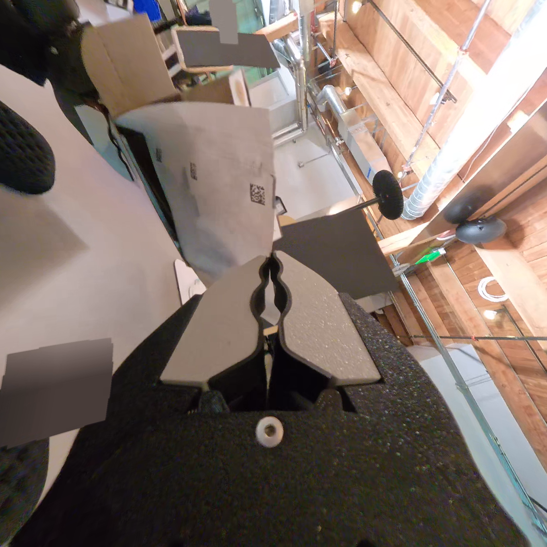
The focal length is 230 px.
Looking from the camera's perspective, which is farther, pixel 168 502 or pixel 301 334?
pixel 301 334

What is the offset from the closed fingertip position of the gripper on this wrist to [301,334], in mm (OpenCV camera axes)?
(10, 30, -66)

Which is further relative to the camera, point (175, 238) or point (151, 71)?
point (175, 238)

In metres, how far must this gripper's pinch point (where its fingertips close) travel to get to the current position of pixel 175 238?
0.131

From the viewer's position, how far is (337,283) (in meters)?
0.660

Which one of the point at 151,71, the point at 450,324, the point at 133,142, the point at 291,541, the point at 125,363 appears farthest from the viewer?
the point at 450,324

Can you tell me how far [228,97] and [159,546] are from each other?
0.234m

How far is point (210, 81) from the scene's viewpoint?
0.181 m

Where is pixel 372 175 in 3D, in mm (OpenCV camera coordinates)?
(1538, -1516, 3566)

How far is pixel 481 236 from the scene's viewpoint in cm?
239.0

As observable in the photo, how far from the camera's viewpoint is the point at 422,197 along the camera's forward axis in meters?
2.635

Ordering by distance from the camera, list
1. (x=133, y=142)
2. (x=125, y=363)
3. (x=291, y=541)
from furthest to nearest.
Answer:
(x=133, y=142)
(x=125, y=363)
(x=291, y=541)

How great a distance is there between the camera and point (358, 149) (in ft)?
11.967

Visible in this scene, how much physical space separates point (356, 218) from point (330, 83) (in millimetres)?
5693

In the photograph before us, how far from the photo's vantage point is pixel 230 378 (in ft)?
0.219

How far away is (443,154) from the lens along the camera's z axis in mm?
2073

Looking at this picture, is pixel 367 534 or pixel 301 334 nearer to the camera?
pixel 367 534

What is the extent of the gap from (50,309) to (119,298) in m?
0.118

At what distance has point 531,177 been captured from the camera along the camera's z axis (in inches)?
76.51

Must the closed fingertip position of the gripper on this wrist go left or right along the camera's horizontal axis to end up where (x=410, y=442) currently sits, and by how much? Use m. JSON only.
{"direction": "right", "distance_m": 0.031}

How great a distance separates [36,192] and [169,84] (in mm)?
297

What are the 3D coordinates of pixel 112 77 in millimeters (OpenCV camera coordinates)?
(-117, -142, 166)

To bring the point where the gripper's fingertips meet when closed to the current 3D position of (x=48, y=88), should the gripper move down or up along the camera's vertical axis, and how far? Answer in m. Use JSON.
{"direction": "up", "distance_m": 0.338}

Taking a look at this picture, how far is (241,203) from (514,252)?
3.716 m

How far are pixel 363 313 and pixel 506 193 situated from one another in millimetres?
3054

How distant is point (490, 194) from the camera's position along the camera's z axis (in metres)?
2.031

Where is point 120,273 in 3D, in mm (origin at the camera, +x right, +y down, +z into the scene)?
(-293, -1, 439)
